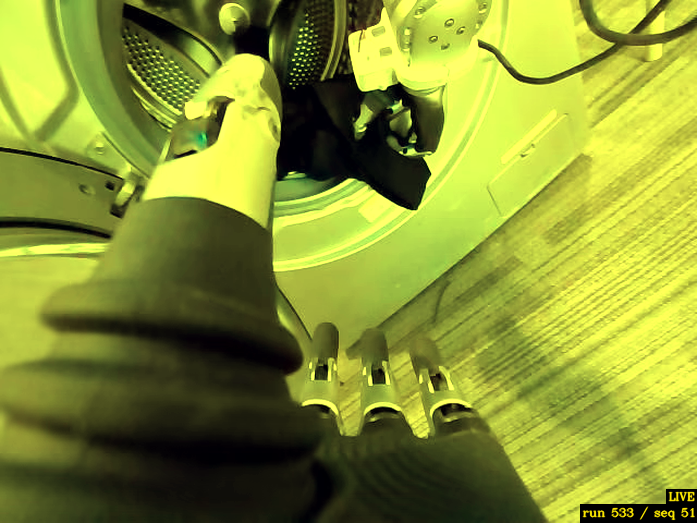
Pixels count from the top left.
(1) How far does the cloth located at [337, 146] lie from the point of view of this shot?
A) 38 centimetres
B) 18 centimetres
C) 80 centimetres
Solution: A)
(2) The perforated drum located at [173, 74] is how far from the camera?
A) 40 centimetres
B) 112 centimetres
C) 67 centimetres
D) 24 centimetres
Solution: C)
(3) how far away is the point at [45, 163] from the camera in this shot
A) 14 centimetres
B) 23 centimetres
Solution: B)
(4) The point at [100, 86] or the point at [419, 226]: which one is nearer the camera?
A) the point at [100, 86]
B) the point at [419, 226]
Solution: A)
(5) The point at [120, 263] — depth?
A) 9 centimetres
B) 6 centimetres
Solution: B)
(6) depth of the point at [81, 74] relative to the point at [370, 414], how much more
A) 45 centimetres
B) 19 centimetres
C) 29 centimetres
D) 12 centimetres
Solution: D)
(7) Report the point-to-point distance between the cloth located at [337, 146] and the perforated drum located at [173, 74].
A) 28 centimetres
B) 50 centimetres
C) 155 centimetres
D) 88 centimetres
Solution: B)
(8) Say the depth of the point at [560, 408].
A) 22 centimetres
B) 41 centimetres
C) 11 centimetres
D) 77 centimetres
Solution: B)
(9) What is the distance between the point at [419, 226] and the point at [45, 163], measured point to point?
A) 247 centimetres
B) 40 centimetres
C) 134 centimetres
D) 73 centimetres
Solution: B)
